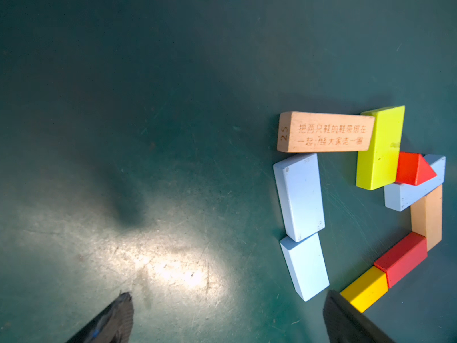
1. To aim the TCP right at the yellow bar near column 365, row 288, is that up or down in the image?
Down.
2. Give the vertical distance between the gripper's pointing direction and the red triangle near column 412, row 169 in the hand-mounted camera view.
23 mm up.
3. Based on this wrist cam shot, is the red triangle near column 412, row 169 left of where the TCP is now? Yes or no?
No.
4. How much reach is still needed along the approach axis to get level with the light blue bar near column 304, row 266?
49 mm.
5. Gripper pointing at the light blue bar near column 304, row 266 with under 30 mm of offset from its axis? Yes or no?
No.
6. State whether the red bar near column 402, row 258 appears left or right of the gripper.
Right.
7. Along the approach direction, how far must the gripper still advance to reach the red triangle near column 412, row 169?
79 mm.
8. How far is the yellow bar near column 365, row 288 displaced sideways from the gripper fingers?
140 mm to the right.
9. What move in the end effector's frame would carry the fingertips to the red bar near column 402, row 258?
183 mm to the right, 75 mm down, 82 mm forward.
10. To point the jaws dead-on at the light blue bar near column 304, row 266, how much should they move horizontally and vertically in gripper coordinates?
63 mm to the right, 47 mm down.
